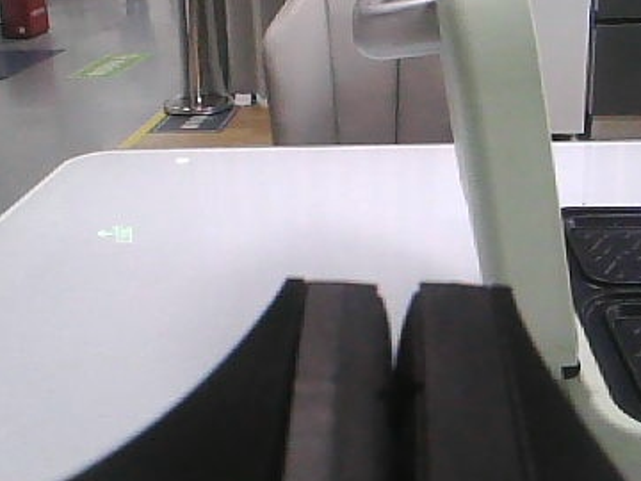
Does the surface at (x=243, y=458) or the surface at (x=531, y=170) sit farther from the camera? The surface at (x=531, y=170).
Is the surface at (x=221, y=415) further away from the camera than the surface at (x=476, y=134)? No.
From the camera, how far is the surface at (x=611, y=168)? Approx. 83.0 cm.
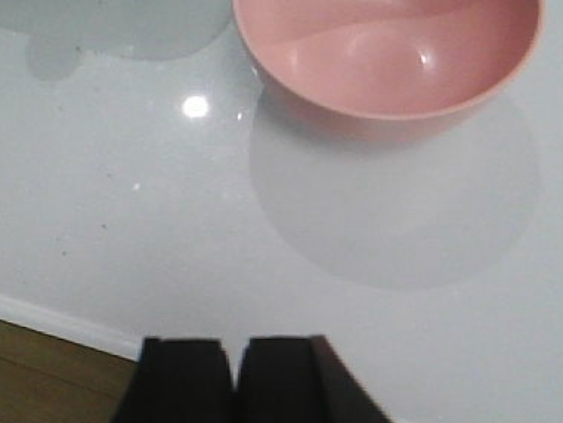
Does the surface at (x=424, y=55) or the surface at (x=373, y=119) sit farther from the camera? The surface at (x=424, y=55).
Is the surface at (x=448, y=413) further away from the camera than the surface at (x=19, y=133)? No.
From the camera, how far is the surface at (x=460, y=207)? Approx. 34.3 cm.
